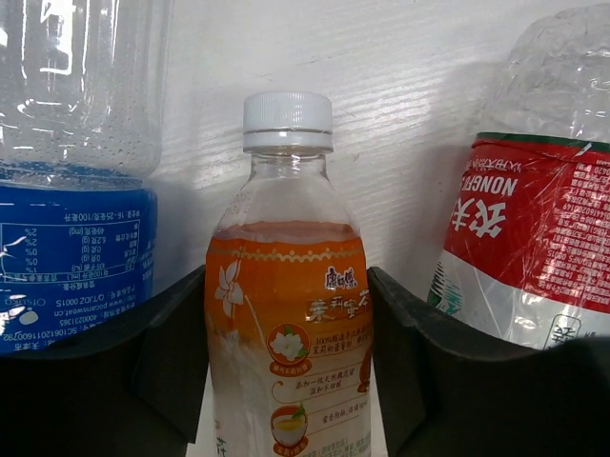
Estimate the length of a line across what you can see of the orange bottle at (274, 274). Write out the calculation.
Real span ≈ 5.0 cm
Edge pixels: (206, 274), (366, 274)
Span in pixels = 366 - 206 = 160 px
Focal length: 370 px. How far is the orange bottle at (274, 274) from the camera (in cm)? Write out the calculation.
Distance = focal length · real span / span in pixels = 370 · 5.0 / 160 = 11.6 cm
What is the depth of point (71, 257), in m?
0.103
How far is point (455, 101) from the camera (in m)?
0.159
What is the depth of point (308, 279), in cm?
10.3
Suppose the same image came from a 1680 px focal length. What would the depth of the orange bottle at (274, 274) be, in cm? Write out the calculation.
Distance = focal length · real span / span in pixels = 1680 · 5.0 / 160 = 52.5 cm
